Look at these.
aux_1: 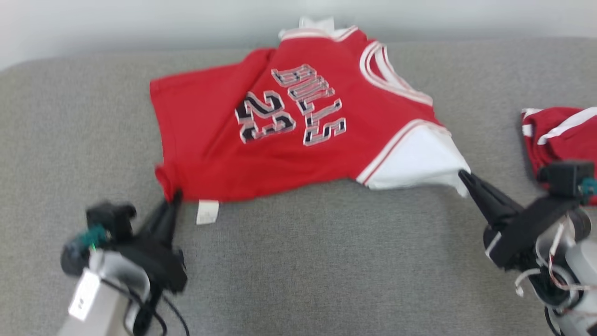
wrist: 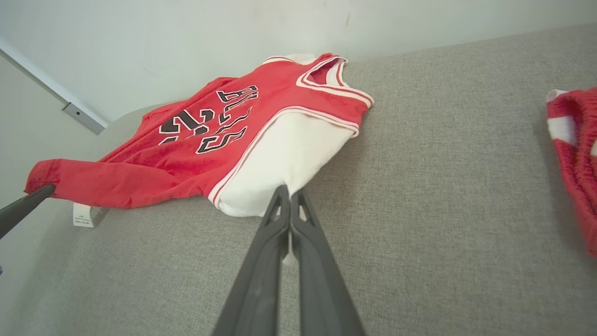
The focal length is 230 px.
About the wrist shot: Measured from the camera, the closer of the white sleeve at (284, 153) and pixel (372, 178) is the white sleeve at (284, 153).
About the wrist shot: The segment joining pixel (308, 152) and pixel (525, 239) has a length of 5 inches.
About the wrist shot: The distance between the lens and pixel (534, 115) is 6 inches.
